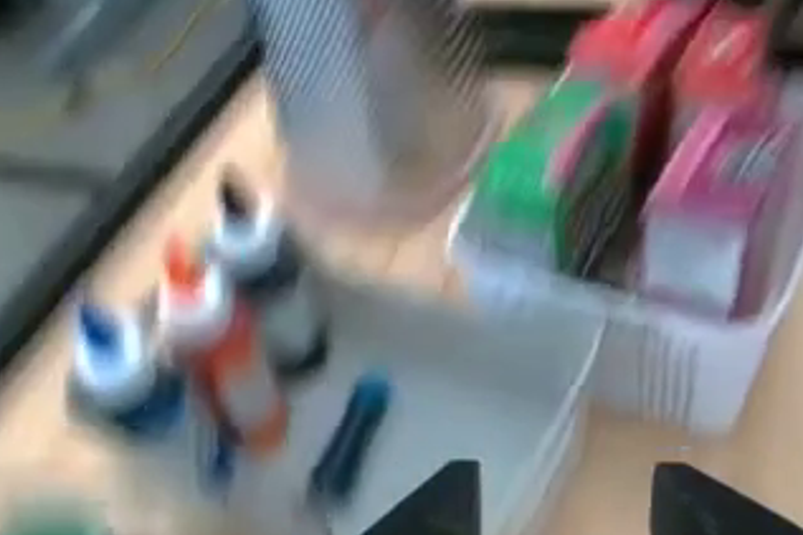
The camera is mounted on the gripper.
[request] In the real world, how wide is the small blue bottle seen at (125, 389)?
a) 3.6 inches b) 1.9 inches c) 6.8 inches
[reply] b)
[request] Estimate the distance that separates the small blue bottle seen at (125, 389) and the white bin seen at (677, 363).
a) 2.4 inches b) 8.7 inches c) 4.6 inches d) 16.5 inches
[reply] b)
